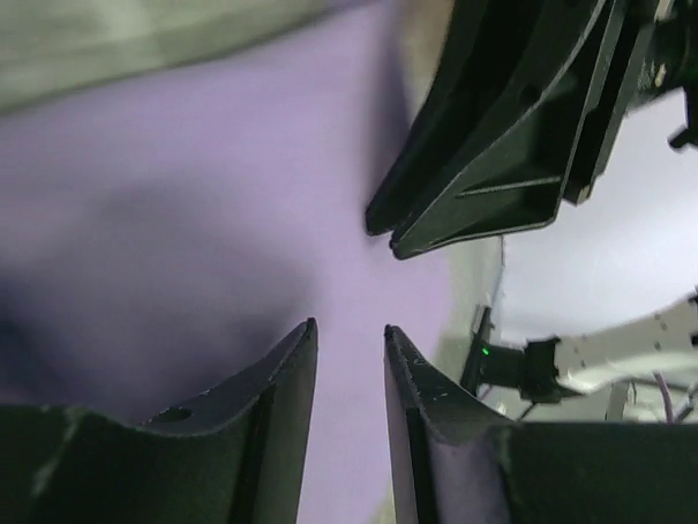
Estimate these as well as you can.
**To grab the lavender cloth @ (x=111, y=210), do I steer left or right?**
left

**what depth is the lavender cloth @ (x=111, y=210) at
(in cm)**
11.5

